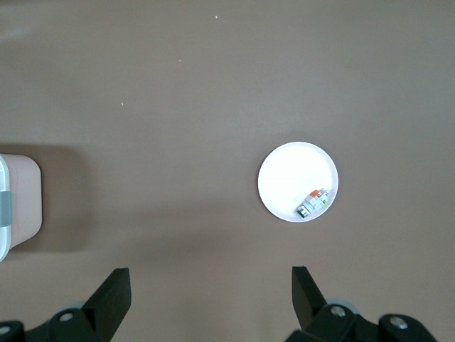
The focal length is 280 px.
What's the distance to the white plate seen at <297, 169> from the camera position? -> 64.0 cm
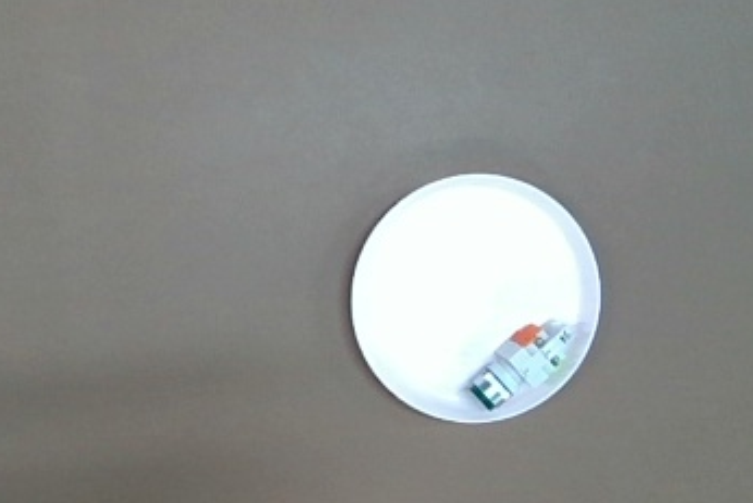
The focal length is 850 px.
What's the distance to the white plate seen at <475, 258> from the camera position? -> 63.0 cm
